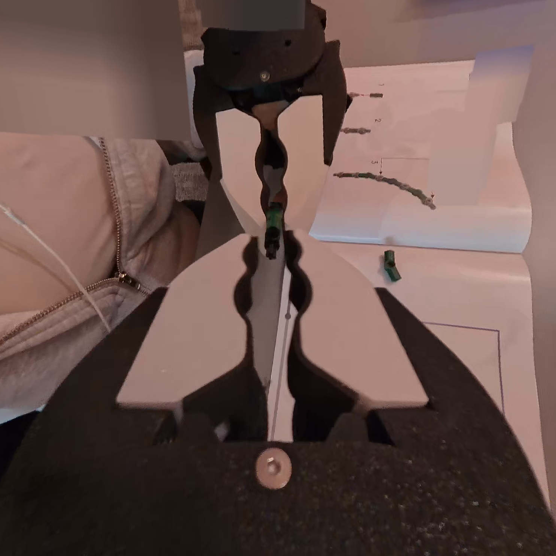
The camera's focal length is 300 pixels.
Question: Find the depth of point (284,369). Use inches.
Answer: 9.2

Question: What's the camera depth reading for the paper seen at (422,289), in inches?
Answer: 9.1

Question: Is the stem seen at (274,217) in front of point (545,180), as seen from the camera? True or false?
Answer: True

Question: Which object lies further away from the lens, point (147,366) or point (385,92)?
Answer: point (385,92)

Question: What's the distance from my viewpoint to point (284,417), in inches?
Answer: 8.9

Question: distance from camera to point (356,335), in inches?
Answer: 3.1

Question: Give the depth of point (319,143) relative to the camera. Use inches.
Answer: 6.6

